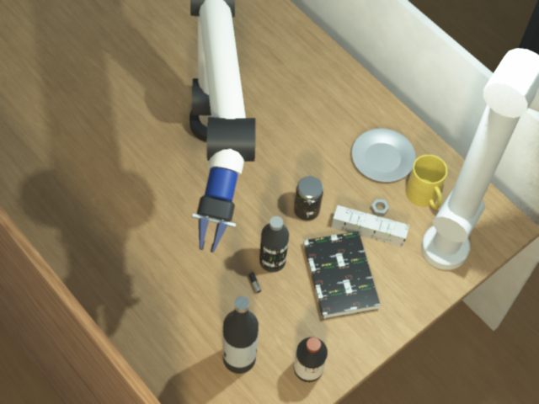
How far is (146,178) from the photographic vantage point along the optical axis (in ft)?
8.002

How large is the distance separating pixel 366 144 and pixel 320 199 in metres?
0.268

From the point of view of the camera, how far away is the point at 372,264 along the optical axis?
2.341 metres

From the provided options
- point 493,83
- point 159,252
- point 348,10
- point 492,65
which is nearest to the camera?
point 493,83

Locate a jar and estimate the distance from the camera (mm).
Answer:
(308, 198), 2302 mm

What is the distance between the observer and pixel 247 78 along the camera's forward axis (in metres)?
2.614

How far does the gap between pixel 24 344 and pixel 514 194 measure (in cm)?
145.9

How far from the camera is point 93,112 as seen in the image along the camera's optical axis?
8.318ft

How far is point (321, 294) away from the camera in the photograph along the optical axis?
2268 millimetres

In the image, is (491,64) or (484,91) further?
(491,64)

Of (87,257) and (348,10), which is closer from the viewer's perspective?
(87,257)

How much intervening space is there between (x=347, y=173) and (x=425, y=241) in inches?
10.95

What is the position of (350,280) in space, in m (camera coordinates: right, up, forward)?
(0.193, -0.187, 2.290)

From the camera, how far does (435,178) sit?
2438 millimetres

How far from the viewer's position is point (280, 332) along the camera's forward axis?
88.21 inches

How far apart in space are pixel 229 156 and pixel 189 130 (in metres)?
0.512

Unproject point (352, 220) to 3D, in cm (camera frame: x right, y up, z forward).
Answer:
(20.2, -4.6, 234.5)

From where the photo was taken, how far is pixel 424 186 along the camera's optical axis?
2351 mm
